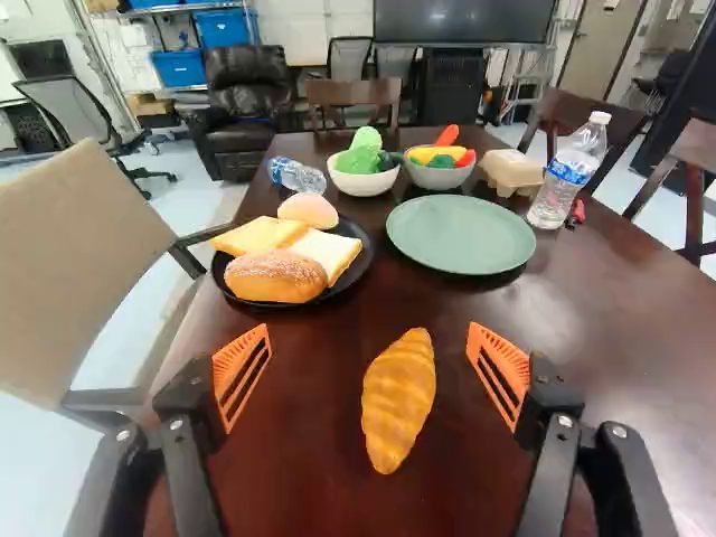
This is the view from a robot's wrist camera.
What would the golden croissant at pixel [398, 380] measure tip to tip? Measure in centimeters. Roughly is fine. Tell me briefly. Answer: Roughly 11 centimeters.
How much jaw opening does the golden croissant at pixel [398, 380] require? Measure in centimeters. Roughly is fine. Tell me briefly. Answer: Approximately 6 centimeters.
